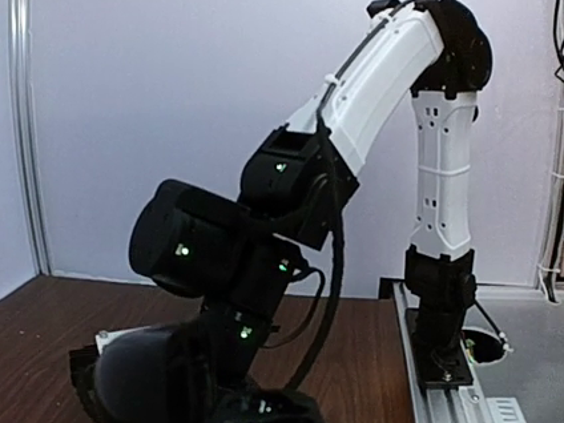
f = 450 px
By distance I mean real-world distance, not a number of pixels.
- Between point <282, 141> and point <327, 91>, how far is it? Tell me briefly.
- 5.6 cm
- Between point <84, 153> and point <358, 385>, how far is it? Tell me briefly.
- 66.0 cm
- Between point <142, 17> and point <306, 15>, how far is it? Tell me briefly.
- 29.7 cm
